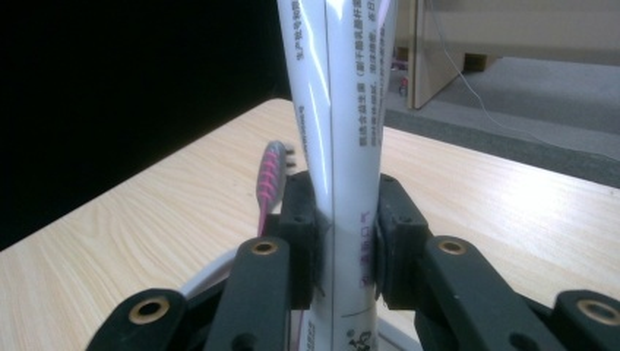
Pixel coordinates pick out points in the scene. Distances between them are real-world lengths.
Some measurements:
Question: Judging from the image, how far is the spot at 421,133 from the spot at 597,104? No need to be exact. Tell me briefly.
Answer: ~0.8m

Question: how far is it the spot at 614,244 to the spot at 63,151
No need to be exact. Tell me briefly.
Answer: They're about 0.6m apart.

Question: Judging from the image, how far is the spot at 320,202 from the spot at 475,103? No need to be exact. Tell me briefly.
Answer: approx 1.9m

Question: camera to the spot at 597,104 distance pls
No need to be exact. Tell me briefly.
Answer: It's about 1.5m away.

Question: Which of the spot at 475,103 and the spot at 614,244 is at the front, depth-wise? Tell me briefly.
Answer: The spot at 614,244 is closer.

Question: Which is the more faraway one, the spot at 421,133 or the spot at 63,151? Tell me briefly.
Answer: My answer is the spot at 421,133.

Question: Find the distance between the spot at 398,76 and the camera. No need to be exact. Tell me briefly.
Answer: About 2.1m.

